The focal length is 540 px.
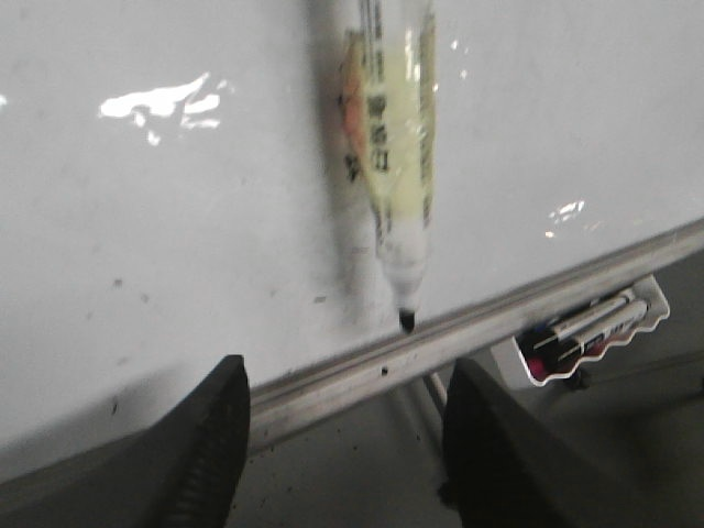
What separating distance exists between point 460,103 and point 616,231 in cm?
13.4

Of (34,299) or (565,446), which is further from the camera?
(34,299)

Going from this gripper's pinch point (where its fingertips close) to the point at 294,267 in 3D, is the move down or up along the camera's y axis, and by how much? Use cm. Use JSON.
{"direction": "up", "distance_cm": 2.6}

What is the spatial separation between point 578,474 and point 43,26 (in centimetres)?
11.1

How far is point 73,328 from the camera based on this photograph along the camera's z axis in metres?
0.112

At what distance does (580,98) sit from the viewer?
20.5cm

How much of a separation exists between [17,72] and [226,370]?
0.064m

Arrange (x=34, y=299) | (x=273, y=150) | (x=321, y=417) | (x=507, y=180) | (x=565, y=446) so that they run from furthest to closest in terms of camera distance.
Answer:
(x=507, y=180) → (x=321, y=417) → (x=273, y=150) → (x=34, y=299) → (x=565, y=446)

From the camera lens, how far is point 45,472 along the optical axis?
12.0 cm

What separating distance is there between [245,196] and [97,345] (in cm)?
4.5

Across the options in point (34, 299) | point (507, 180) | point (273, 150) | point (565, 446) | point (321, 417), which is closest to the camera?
point (565, 446)

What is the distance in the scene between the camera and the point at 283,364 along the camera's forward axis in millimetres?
149

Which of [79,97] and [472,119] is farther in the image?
[472,119]

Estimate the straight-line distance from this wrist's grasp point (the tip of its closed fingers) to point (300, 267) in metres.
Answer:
0.040

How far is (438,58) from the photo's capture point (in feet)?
0.509

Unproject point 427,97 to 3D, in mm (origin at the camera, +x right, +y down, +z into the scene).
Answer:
(18, -35, 132)

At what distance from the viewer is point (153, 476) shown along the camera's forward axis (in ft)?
0.226

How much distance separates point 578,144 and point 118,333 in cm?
17.9

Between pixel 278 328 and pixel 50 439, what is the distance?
56 millimetres

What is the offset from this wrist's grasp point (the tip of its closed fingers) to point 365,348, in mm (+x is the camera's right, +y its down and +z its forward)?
(4, -1, 50)

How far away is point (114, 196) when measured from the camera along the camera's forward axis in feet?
0.362

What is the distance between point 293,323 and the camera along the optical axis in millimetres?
146

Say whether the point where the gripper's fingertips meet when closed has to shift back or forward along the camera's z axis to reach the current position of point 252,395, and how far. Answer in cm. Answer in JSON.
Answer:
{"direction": "forward", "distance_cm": 3.0}

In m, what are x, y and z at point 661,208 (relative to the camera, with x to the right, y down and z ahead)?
(0.155, -0.017, 0.275)

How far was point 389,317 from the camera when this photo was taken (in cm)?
16.8

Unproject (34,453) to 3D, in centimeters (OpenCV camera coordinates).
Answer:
(-6.8, 4.5, 11.6)

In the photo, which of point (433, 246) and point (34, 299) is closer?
point (34, 299)
